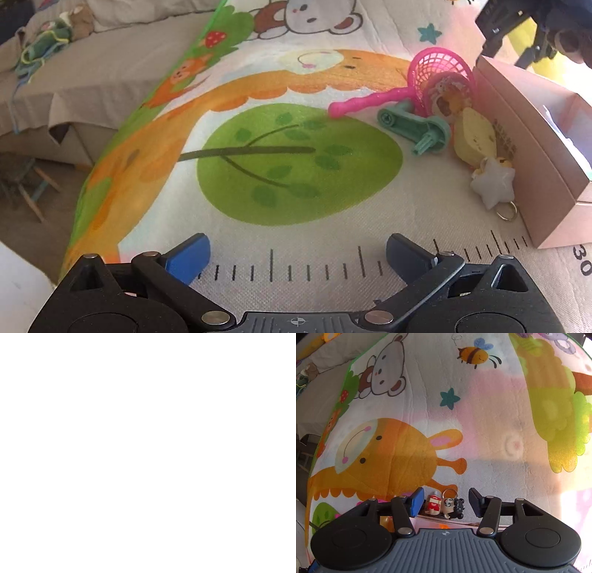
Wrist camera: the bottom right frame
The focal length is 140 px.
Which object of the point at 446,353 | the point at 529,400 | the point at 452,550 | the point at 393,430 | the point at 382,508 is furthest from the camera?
the point at 393,430

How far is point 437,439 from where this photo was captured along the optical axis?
0.851ft

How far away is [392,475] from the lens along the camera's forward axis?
0.743 ft

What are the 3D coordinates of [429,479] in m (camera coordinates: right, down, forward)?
(-0.026, 0.036, 0.222)

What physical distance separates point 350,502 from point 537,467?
346 millimetres

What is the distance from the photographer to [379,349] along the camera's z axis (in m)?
0.314

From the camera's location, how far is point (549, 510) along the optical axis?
181 mm

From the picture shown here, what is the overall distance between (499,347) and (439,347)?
0.406 ft

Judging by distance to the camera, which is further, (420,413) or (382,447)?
(420,413)

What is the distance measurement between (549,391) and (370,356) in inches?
21.32

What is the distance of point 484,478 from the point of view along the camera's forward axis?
0.220 metres

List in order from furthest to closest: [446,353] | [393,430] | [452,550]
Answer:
[393,430]
[446,353]
[452,550]

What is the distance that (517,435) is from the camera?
21.7 cm

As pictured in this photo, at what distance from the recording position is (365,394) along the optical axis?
36.7cm

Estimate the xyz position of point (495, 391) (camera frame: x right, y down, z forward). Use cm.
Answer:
(8.3, -11.1, 20.4)

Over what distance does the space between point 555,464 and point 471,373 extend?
0.223 m

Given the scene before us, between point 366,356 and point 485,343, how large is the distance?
0.440 m

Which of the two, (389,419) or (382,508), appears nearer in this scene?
(382,508)

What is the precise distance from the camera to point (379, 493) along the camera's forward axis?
8.32 inches

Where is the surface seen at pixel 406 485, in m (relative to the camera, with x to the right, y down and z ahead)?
(-0.066, 0.046, 0.218)

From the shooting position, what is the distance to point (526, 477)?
209mm

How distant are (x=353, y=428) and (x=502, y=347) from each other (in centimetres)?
37.7
